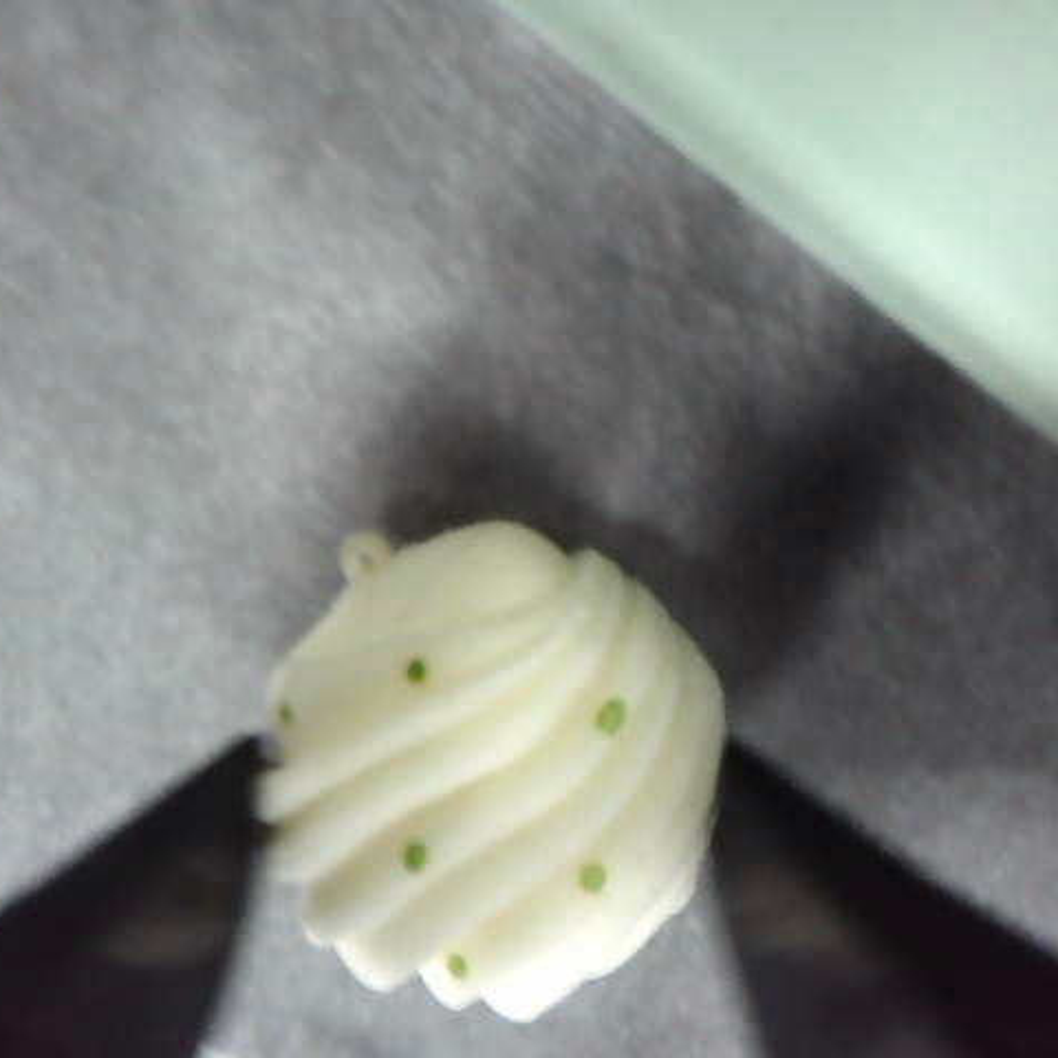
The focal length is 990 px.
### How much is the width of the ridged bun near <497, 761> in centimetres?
approximately 4.8 cm

